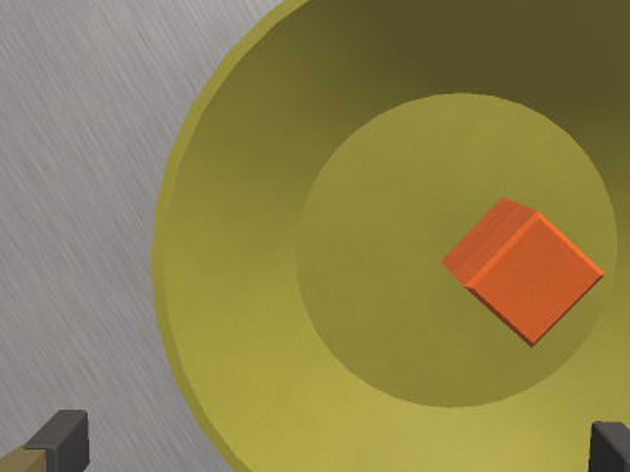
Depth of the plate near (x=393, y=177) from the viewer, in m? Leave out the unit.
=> 0.158
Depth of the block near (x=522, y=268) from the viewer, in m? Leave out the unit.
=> 0.133
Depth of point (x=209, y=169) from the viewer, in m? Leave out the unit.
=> 0.143
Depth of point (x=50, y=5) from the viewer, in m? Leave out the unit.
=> 0.154
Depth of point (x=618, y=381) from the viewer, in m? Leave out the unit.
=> 0.161
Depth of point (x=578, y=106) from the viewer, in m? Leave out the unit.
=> 0.151
